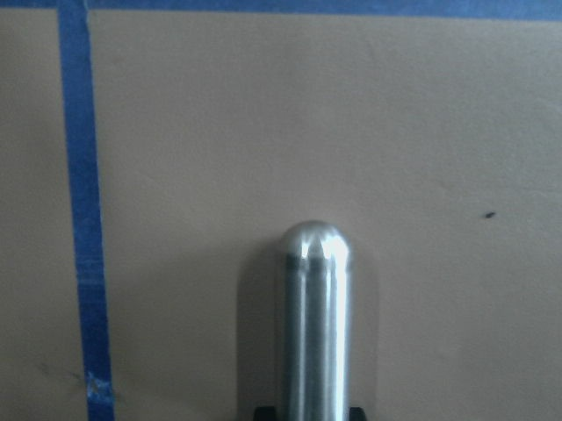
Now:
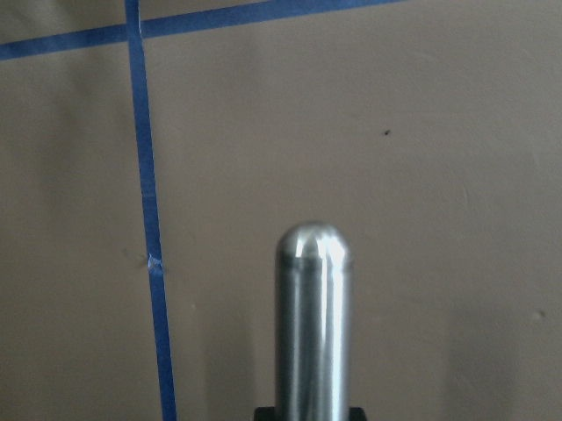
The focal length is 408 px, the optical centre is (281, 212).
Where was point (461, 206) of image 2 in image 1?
out of view
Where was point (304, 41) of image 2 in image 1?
[383, 59]
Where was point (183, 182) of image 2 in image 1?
[155, 265]
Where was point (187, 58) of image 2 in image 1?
[174, 56]
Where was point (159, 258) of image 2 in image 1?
[106, 378]
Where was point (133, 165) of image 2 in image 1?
[62, 230]
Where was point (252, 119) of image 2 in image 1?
[284, 175]
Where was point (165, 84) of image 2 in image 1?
[130, 97]
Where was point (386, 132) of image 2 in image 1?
[490, 214]
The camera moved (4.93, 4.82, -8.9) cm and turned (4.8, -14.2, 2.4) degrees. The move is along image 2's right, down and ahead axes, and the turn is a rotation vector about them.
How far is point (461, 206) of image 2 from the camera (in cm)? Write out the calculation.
Same point in image 1: out of view, so can't triangulate
Depth by eye ≈ 20.1 cm
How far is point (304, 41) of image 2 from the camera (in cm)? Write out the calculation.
Same point in image 1: (383, 59)
Lens distortion: small
Without the rotation = (383, 59) rotated by (-4.8, 14.2, -2.4) degrees = (489, 78)
Shift in x = 489 − 304 = 185 px
Pixels from centre = 489 − 281 = 208 px
Depth = (focal length × move right − pixels from centre × move ahead) ÷ shift = (408 × 4.93 − 208 × (-8.9)) ÷ 185 = (2011.44 − (-1851.2)) ÷ 185 = 3862.64 ÷ 185 = 20.9 cm
